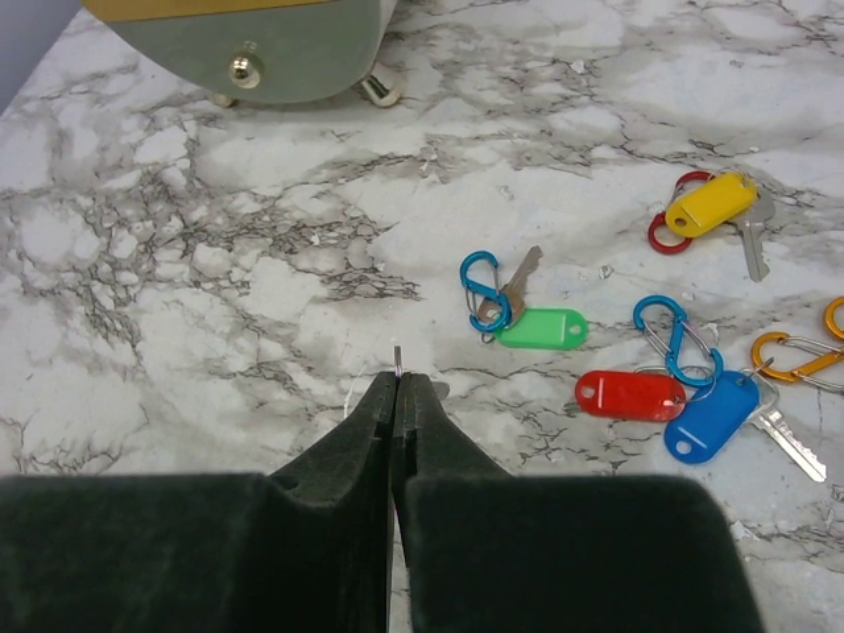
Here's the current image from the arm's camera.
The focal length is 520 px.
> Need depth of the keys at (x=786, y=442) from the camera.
22 centimeters
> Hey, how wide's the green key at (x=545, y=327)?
2 centimeters
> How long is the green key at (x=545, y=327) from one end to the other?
4 centimeters
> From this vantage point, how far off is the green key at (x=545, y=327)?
27 centimeters
